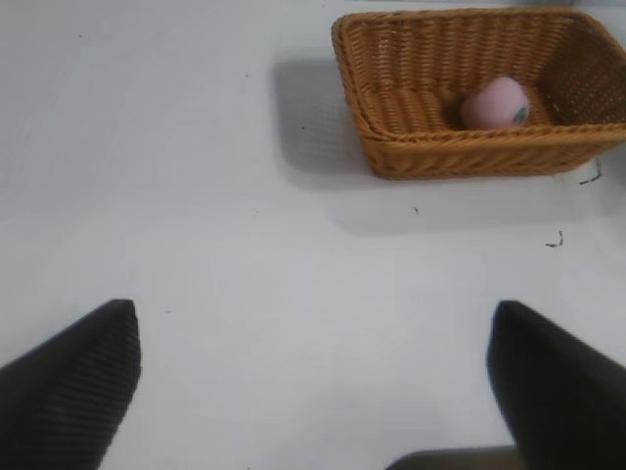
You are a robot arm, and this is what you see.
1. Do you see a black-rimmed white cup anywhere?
No.
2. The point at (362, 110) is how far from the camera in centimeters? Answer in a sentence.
Measured from the camera, the point at (362, 110) is 37.9 cm away.
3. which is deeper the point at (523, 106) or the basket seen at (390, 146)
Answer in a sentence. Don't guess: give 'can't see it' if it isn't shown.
Between the point at (523, 106) and the basket seen at (390, 146), the more distant from the lens is the point at (523, 106).
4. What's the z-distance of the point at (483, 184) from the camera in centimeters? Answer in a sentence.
Relative to the camera, the point at (483, 184) sits at a depth of 43.7 cm.
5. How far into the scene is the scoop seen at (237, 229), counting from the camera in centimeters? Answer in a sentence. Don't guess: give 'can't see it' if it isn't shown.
can't see it
